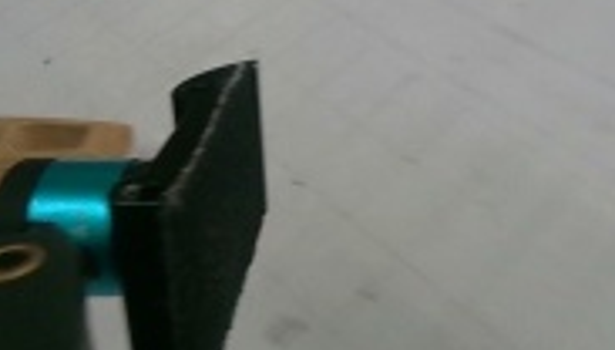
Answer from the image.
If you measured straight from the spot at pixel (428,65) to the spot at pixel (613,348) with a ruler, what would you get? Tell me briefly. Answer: Close to 9.8 centimetres.
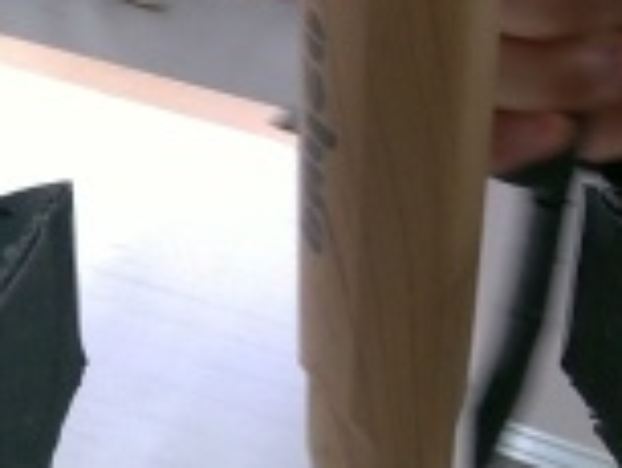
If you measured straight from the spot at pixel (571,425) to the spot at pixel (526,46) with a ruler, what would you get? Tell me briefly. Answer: Close to 24.0 centimetres.
